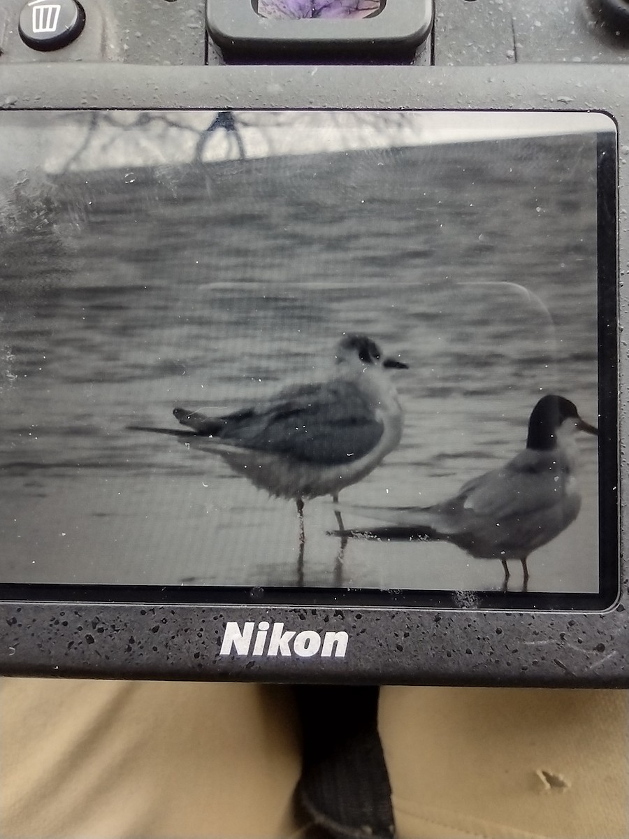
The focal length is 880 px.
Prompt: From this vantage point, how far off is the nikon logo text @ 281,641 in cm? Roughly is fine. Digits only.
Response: 9

